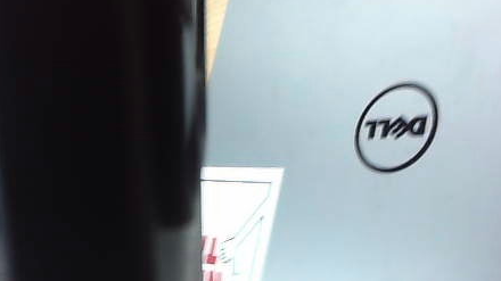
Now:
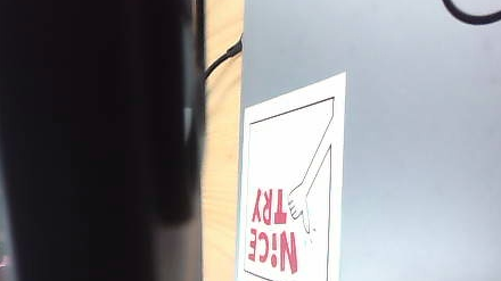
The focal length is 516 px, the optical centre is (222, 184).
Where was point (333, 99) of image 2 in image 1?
[270, 184]
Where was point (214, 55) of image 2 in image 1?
hidden
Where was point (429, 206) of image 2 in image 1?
[326, 275]
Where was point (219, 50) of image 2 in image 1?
hidden
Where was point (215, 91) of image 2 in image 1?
hidden
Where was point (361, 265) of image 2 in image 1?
out of view
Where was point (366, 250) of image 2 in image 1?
out of view
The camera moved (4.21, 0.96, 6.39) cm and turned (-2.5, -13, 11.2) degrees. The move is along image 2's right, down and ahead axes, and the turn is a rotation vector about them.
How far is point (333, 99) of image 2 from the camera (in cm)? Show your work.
Same point in image 1: (270, 184)
Lens distortion: small
With the camera's turn undone = (270, 184) rotated by (2.5, 13, -11.2) degrees = (389, 139)
Parallax in x = 389 - 333 = 56 px
Pixels from centre = 389 - 222 = 167 px
Depth = (focal length * move right - pixels from centre * move ahead) / parallax = (516 * 4.21 - 167 * 6.39) / 56 = (2172.36 - 1067.13) / 56 = 1105.23 / 56 = 19.7 cm
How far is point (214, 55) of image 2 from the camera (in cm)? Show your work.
Same point in image 1: hidden, so can't triangulate
Estimated depth: about 39.1 cm
